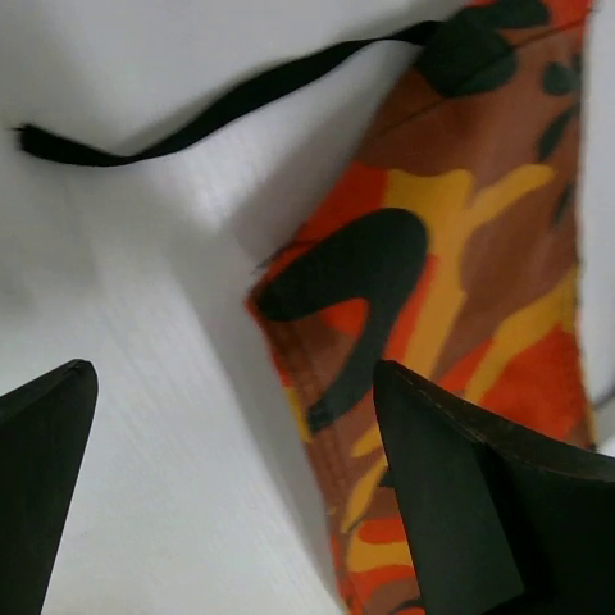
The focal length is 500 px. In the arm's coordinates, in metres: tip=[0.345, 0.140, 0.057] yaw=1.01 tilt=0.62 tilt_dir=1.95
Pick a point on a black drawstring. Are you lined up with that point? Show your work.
Black drawstring: pixel (212, 108)
Going straight down, the gripper lands at: (188, 314)
Gap right in the image ≈ 0.011 m
Gap up in the image ≈ 0.072 m
Image right, in the arm's axes = (cos(yaw), sin(yaw)) = (cos(1.01), sin(1.01)) = (0.532, 0.847)
Image up, in the arm's axes = (-sin(yaw), cos(yaw)) = (-0.847, 0.532)
Move = gap right * image right + gap up * image up = 0.011 * (0.532, 0.847) + 0.072 * (-0.847, 0.532) = (-0.055, 0.048) m
New position = tip + move = (0.345, 0.140) + (-0.055, 0.048) = (0.290, 0.188) m
Distance to move = sqrt((-0.055)^2 + 0.048^2) = 0.073 m
Lined up (within 0.02 m)? 0.073 >= 0.02, so no
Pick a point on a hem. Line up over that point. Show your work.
Hem: pixel (441, 322)
Going straight down, the gripper lands at: (188, 314)
Gap right in the image ≈ 0.111 m
Gap up in the image ≈ -0.017 m
Image right, in the arm's axes = (cos(yaw), sin(yaw)) = (cos(1.01), sin(1.01)) = (0.532, 0.847)
Image up, in the arm's axes = (-sin(yaw), cos(yaw)) = (-0.847, 0.532)
Move = gap right * image right + gap up * image up = 0.111 * (0.532, 0.847) + (-0.017) * (-0.847, 0.532) = (0.073, 0.085) m
New position = tip + move = (0.345, 0.140) + (0.073, 0.085) = (0.418, 0.225) m
Distance to move = sqrt(0.073^2 + 0.085^2) = 0.112 m
Lined up before moving (within 0.02 m)? 0.112 >= 0.02, so no
